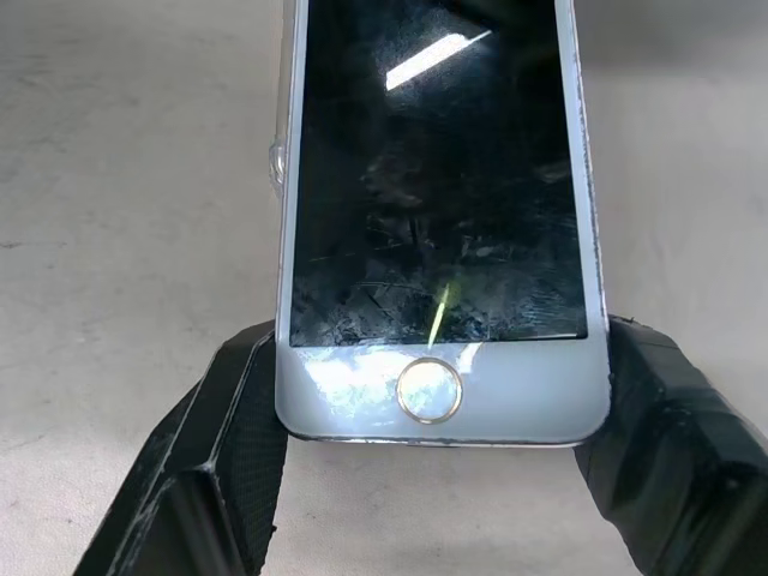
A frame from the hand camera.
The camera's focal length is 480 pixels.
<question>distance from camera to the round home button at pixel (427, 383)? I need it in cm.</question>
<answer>approximately 7.6 cm</answer>
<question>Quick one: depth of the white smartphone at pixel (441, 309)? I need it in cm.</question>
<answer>approximately 7.9 cm</answer>
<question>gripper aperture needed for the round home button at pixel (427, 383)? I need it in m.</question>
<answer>approximately 0.010 m</answer>
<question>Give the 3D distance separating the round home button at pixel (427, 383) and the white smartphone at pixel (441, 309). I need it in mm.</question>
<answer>approximately 12 mm</answer>
